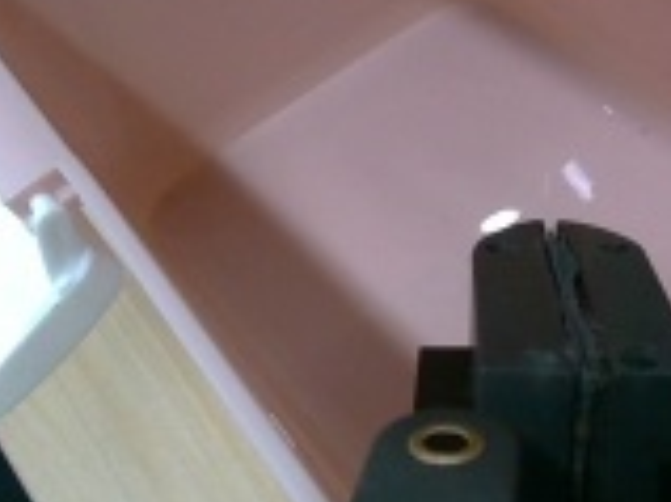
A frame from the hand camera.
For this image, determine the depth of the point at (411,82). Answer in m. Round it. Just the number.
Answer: 0.30
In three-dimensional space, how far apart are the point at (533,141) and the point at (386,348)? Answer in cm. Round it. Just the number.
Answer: 8
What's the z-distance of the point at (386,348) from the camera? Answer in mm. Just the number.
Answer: 247
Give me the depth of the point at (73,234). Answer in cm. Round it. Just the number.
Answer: 13
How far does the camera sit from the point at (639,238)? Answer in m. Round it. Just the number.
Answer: 0.25
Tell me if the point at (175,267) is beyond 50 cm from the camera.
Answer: no
